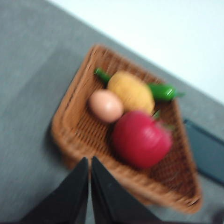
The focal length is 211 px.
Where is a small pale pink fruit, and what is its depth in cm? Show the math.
Location: (106, 106)
Opposite edges: (95, 116), (115, 96)
Size in pixels = √((115 - 95)² + (116 - 96)²) = 28 px
Actual size ≈ 4.5 cm
Distance from the camera = focal length · actual size / size in pixels = 211 · 4.5 / 28 = 33.9 cm
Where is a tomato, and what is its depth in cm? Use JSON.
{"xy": [141, 138], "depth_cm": 25.8}
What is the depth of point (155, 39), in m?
0.686
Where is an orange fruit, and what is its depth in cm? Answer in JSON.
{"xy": [131, 92], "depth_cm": 35.0}
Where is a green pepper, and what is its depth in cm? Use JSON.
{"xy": [164, 91], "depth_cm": 40.2}
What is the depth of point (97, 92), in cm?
32.9
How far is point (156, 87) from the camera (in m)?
0.411
